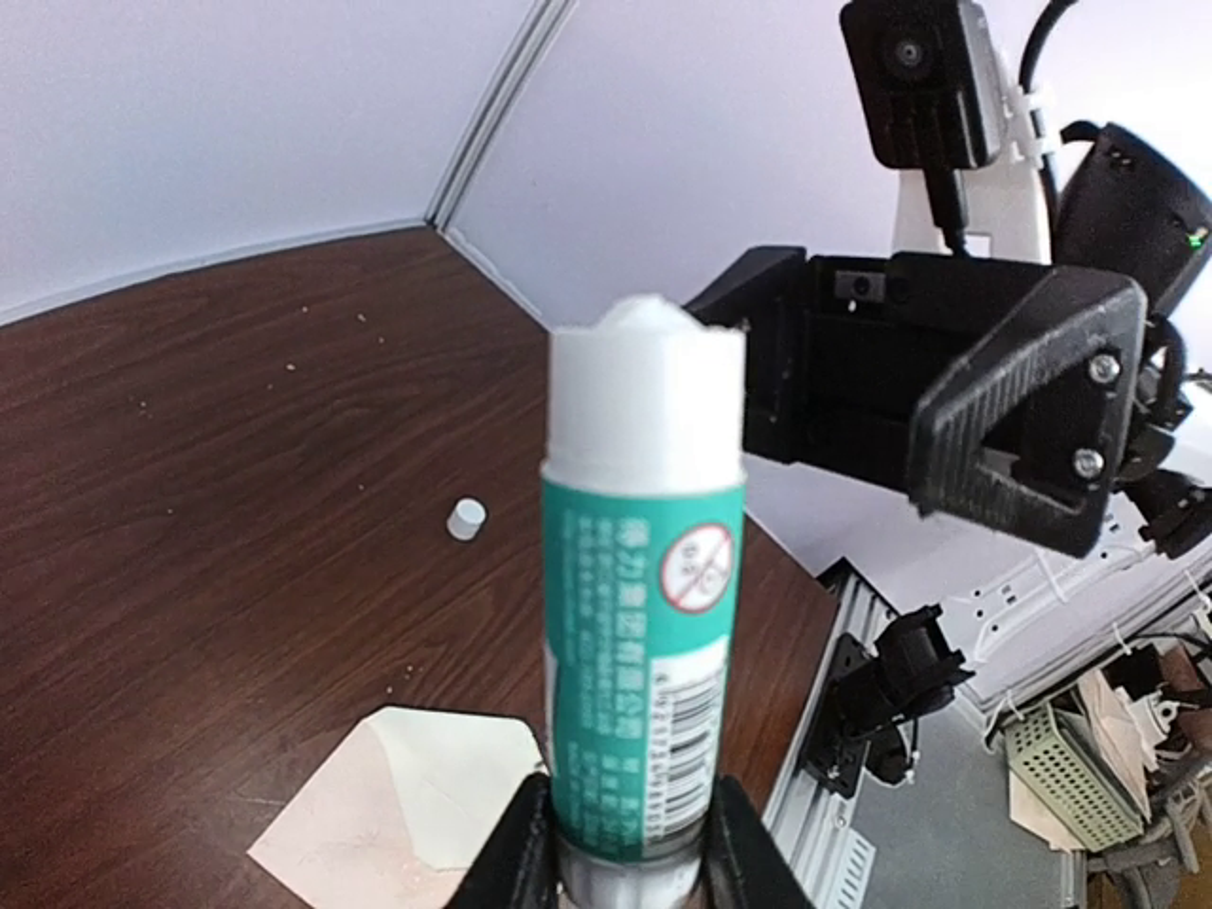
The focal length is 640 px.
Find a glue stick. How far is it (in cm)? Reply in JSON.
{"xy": [641, 468], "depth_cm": 6.6}
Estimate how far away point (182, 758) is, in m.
0.268
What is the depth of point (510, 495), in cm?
54.1
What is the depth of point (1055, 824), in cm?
63.3
